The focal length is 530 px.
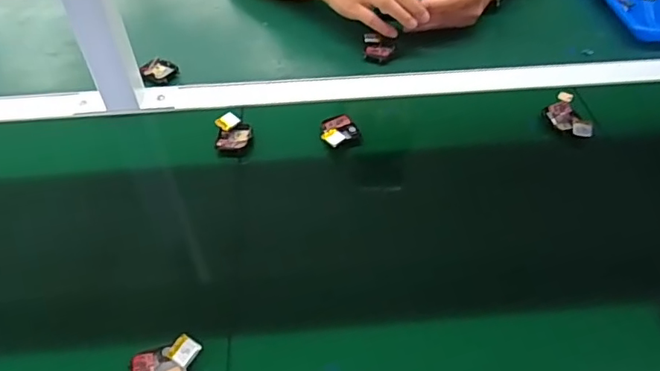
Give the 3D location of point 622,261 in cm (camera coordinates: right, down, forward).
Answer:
(33.5, 8.7, 60.6)

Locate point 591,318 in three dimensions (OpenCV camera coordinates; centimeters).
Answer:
(21.3, 10.9, 43.3)

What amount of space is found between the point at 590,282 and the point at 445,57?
1.206 ft

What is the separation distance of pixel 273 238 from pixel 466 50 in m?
0.444

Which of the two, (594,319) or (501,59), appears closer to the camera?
(594,319)

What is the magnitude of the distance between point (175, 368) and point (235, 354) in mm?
45

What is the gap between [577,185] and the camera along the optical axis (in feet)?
2.032

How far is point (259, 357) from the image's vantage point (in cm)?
41.7

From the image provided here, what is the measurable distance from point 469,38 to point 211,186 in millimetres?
469

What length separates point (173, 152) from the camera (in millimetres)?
712

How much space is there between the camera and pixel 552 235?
2.232ft

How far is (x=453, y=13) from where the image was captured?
2.311ft

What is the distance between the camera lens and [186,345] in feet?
1.360

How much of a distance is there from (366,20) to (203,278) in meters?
0.494

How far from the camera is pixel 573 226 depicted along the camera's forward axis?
64.6cm

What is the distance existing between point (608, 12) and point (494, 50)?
176 millimetres

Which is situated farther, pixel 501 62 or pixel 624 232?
pixel 501 62

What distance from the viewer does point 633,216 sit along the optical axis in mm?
586

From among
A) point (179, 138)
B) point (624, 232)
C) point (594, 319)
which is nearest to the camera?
point (594, 319)

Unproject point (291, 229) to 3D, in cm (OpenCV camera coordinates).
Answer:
(-6.7, 7.6, 93.9)

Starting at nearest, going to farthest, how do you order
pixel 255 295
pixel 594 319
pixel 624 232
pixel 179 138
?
1. pixel 594 319
2. pixel 624 232
3. pixel 179 138
4. pixel 255 295

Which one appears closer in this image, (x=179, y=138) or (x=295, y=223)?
(x=179, y=138)

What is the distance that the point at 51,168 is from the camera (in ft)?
2.171
